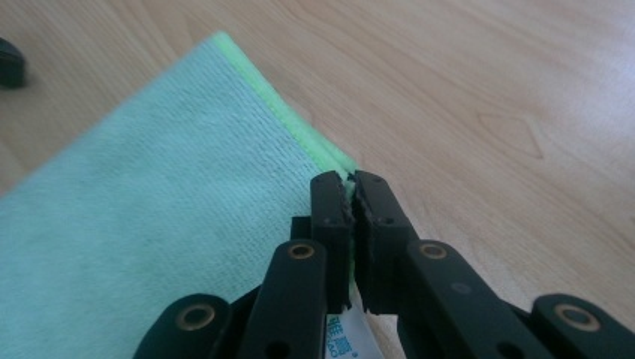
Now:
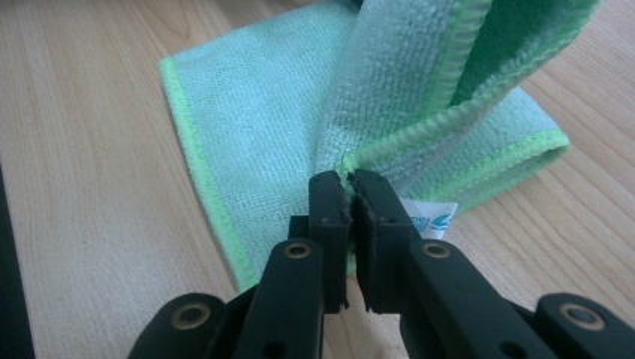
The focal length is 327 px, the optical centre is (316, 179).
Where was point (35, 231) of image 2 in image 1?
out of view
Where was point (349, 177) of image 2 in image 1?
moved
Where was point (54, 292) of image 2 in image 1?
out of view
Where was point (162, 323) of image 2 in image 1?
on the gripper
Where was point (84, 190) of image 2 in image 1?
out of view
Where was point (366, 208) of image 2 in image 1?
on the gripper
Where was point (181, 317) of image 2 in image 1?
on the gripper
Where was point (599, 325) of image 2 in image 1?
on the gripper
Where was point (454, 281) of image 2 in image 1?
on the gripper
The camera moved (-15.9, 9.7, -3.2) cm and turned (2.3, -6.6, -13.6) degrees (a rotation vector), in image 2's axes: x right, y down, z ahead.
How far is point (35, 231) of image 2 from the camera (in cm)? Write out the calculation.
Match in image 1: out of view, so can't triangulate
Estimated depth ≈ 12.7 cm
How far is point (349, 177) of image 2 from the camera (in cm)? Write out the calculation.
Match in image 1: it moved, so can't triangulate
Estimated depth ≈ 10.0 cm
